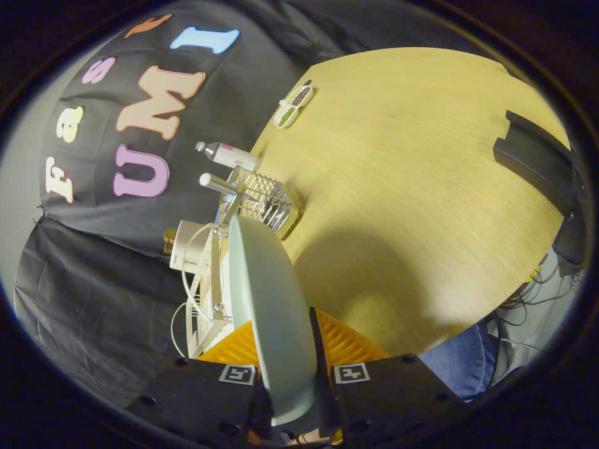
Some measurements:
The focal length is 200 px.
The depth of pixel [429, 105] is 151 millimeters.
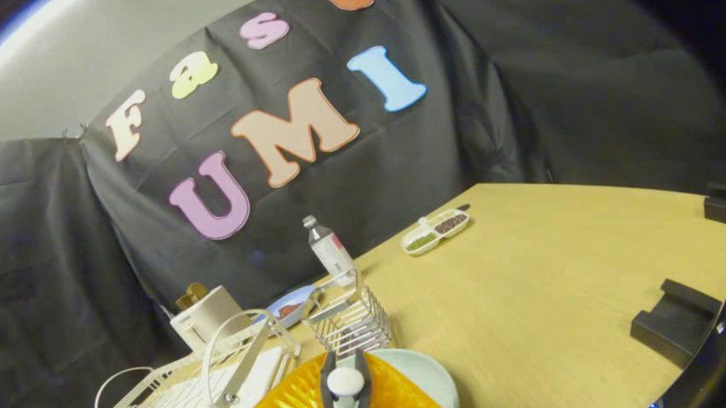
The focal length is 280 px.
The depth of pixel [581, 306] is 181 millimeters.
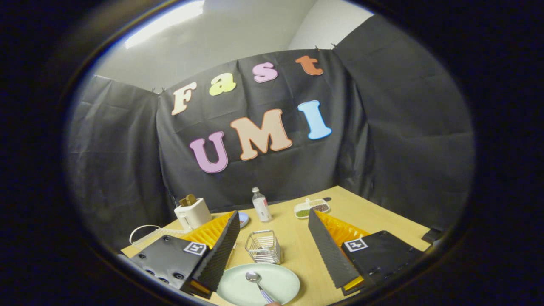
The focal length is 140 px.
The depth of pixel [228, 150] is 929 millimeters.
